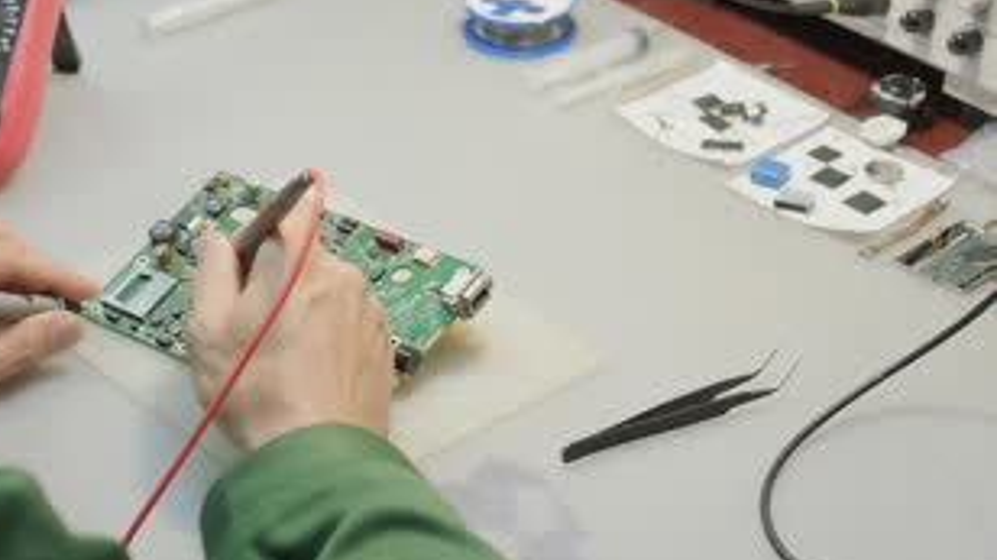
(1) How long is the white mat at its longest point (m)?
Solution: ~0.23 meters
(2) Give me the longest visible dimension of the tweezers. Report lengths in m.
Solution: ~0.12 meters
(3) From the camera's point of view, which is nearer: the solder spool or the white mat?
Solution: The white mat
